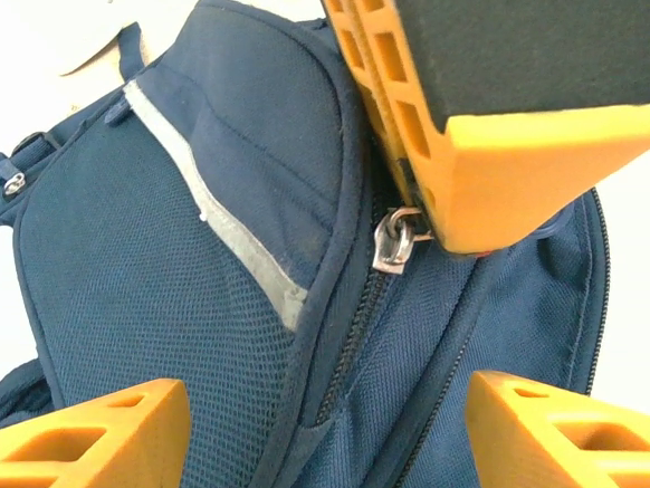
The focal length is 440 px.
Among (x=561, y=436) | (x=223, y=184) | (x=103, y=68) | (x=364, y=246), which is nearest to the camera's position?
(x=561, y=436)

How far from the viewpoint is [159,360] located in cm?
14.3

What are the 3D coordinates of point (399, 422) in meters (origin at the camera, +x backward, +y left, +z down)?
(-0.123, -0.021, 0.050)

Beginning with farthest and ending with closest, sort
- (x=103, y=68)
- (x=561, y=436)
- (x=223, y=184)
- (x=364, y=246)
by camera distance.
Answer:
(x=103, y=68)
(x=223, y=184)
(x=364, y=246)
(x=561, y=436)

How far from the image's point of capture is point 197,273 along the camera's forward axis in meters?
0.150

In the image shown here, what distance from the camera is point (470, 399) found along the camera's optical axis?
93mm

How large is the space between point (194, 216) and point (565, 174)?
0.128 m

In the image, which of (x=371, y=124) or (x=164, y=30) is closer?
(x=371, y=124)

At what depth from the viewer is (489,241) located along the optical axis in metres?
0.089

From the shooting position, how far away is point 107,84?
0.386 m

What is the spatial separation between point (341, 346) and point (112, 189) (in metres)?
0.149

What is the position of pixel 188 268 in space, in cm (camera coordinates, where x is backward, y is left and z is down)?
(-15.3, 4.8, 0.9)

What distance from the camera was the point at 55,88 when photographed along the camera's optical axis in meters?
0.401

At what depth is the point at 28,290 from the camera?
195 mm

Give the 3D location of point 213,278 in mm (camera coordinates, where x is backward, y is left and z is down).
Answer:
(-143, 36, 11)

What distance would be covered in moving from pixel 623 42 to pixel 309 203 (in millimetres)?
76

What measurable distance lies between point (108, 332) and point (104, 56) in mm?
351

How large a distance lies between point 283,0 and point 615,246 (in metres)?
0.335

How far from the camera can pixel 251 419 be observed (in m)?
0.114

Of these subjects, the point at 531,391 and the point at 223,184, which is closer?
the point at 531,391

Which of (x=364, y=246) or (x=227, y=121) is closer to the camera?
(x=364, y=246)

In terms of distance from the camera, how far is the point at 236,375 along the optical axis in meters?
0.123

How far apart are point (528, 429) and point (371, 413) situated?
5.9 centimetres
